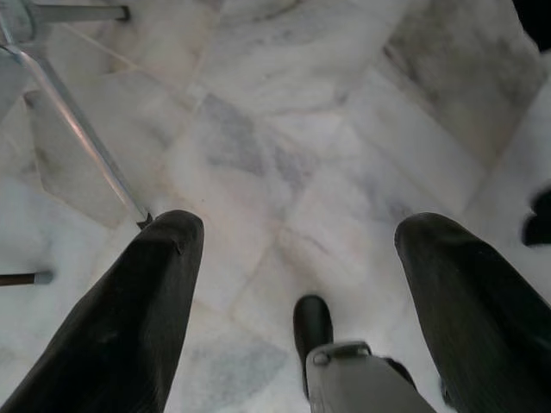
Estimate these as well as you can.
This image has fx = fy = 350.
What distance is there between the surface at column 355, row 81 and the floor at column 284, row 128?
16.7 cm
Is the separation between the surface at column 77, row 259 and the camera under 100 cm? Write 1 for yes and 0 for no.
1
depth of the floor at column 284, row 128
66.9 cm
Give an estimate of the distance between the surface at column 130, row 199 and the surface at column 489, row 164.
66.1 cm
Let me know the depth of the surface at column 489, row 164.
65.2 cm
